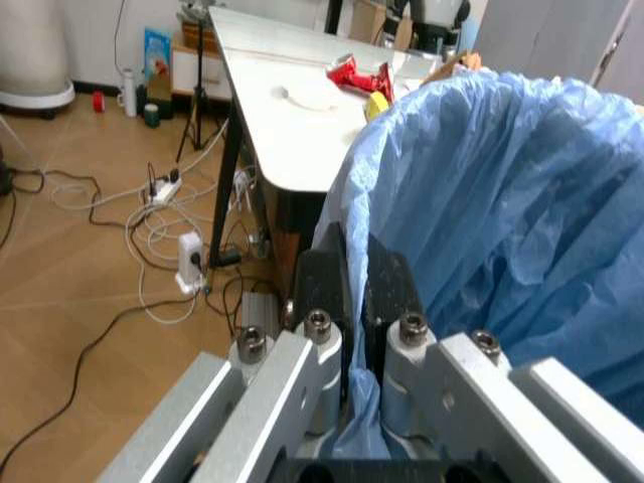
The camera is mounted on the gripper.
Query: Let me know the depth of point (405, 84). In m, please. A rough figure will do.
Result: Approximately 0.73 metres
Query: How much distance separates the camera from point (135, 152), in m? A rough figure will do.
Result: Approximately 1.83 metres
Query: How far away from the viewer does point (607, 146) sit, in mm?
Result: Approximately 162 millimetres
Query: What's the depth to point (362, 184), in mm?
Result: Approximately 104 millimetres
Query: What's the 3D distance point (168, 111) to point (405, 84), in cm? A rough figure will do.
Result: Approximately 192 centimetres
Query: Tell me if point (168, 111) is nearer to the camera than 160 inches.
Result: Yes
